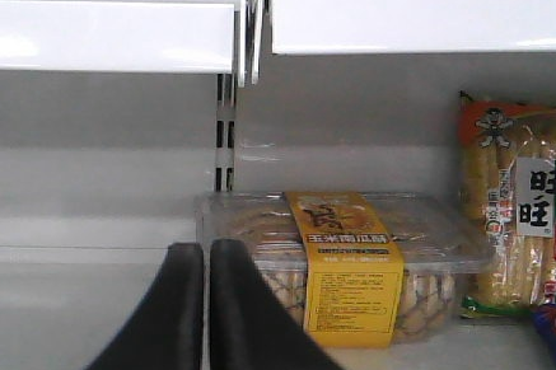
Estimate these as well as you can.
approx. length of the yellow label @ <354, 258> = 14.2 cm
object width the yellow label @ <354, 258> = 7.1 cm
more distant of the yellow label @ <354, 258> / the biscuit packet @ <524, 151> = the biscuit packet
